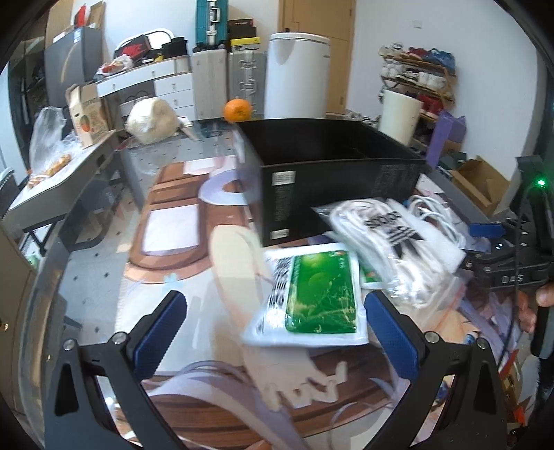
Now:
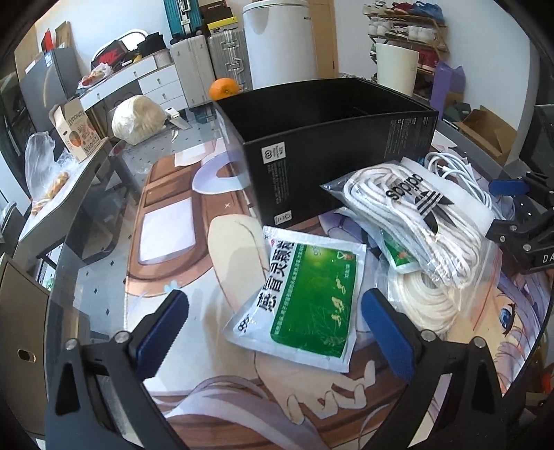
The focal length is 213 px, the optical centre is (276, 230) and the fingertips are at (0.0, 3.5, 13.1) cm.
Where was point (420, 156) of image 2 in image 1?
[404, 197]
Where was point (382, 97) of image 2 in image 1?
[379, 143]
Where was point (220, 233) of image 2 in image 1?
[220, 239]
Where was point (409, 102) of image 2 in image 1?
[402, 150]
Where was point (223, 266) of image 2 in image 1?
[221, 268]
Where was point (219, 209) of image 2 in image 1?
[221, 219]
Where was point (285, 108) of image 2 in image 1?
[295, 139]
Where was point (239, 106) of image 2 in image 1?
[259, 132]
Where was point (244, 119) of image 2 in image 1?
[263, 145]
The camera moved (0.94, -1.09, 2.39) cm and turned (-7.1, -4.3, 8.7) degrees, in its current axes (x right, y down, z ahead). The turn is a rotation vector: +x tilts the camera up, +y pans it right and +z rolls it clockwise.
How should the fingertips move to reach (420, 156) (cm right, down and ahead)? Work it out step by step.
Match in image 1: (404, 197)
Lens distortion: too large to triangulate
Estimated depth ≈ 14.9 cm
Right of the camera ≈ 12.8 cm
Down from the camera ≈ -6.6 cm
Offset = (right, down, depth) - fingertips = (12.8, -6.6, 14.9) - (0.0, 3.5, 13.1) = (12.8, -10.1, 1.8) cm
Between the fingers? no
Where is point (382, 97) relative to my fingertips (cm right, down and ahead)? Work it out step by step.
Match in image 1: (379, 143)
Lens distortion: too large to triangulate
Estimated depth ≈ 17.5 cm
Right of the camera ≈ 11.5 cm
Down from the camera ≈ -14.2 cm
Offset = (right, down, depth) - fingertips = (11.5, -14.2, 17.5) - (0.0, 3.5, 13.1) = (11.5, -17.7, 4.4) cm
Between the fingers? no
